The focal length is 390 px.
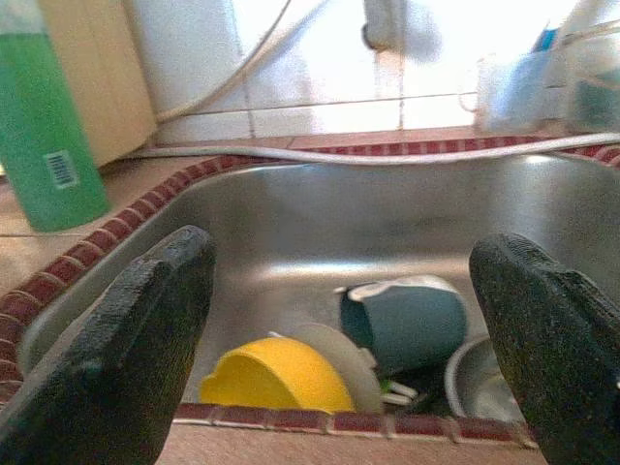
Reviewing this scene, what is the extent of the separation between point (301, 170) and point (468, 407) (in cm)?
26.6

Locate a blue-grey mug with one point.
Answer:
(407, 321)

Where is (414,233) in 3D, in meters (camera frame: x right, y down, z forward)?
(0.115, 0.008, 0.434)

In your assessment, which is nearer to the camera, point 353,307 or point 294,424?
point 294,424

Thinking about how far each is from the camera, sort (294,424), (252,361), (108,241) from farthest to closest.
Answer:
(108,241) → (252,361) → (294,424)

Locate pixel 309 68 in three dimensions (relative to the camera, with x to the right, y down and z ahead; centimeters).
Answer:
(-0.1, -18.4, 45.5)

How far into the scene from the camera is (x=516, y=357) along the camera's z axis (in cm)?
8.1

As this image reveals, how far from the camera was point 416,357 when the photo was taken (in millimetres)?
300

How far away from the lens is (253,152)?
425mm

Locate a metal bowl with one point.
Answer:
(475, 372)

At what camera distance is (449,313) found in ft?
0.986

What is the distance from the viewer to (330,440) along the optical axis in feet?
0.394

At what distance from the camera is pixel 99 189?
1.008 feet

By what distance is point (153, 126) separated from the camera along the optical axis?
0.467 metres

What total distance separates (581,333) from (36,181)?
322mm

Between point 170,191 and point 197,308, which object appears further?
point 170,191

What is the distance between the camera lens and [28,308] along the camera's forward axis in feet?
0.698

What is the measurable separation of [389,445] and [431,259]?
0.341 metres
